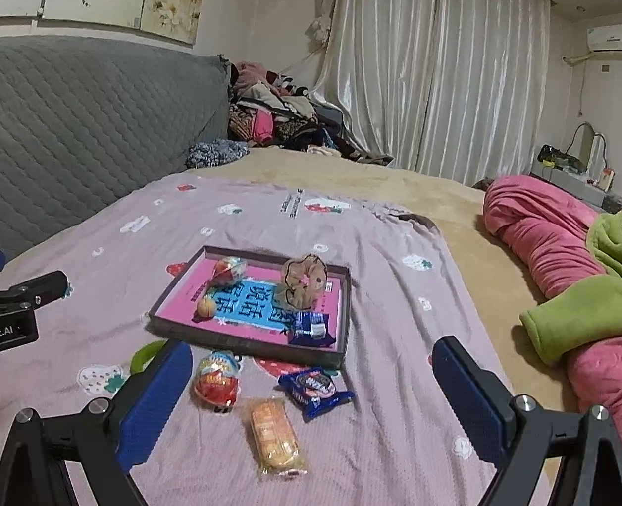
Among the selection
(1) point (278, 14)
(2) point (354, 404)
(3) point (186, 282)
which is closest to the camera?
(2) point (354, 404)

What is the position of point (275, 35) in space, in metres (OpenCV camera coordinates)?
(-0.345, -2.047, 2.330)

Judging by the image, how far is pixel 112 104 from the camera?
798 millimetres

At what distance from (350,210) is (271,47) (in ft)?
7.750

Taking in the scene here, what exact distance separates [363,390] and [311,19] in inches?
118.26

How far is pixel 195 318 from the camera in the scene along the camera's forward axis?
1.538ft

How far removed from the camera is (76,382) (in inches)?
11.45

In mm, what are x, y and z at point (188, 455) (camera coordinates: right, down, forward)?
(-132, 218, 256)

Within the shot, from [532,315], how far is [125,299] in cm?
75.6

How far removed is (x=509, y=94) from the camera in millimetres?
2200

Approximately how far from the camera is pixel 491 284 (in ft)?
2.145

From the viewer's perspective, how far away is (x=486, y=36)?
195.6cm

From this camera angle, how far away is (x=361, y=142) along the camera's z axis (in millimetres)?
2604

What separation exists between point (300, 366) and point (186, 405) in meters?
0.169

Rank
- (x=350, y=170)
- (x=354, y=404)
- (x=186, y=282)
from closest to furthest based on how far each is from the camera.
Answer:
(x=354, y=404), (x=186, y=282), (x=350, y=170)

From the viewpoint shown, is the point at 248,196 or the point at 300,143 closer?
the point at 248,196

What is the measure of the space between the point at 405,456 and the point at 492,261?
66.3cm

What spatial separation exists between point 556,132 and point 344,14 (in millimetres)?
2466

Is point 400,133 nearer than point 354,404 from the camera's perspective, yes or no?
No

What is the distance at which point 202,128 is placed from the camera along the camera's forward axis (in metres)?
1.431

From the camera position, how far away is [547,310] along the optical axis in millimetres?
452

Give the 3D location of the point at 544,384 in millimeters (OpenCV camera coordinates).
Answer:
(403, 228, 375)

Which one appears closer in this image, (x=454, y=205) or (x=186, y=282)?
(x=186, y=282)
